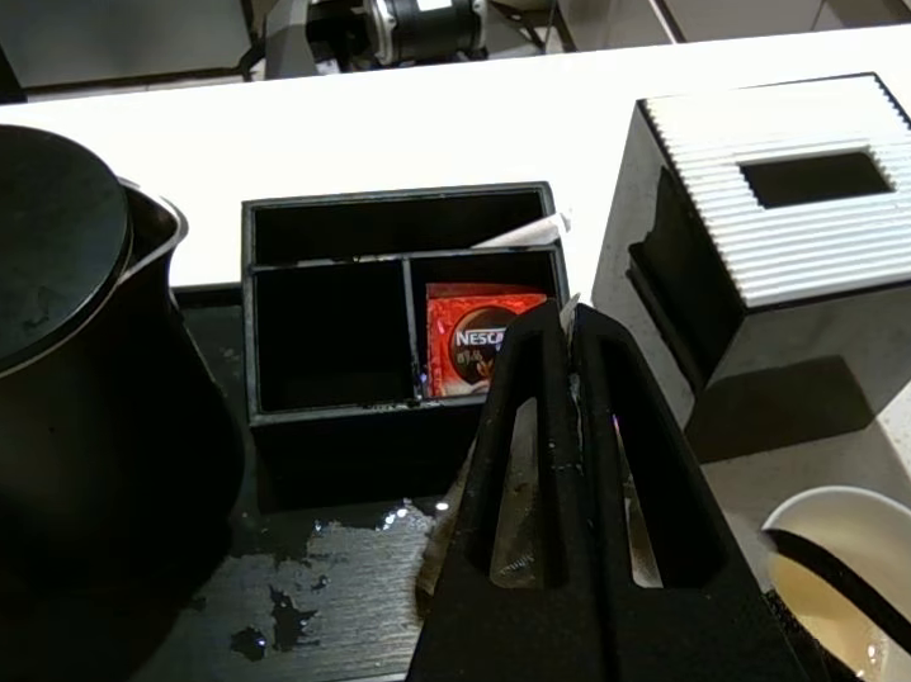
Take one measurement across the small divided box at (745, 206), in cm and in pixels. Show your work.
Physical size ≈ 19.9 cm
Opposite edges: (665, 97), (888, 400)
Size in pixels = √((888 − 665)² + (400 − 97)²) = 376 px
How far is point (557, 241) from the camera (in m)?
0.432
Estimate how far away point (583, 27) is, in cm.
171.2
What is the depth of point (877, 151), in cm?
38.6
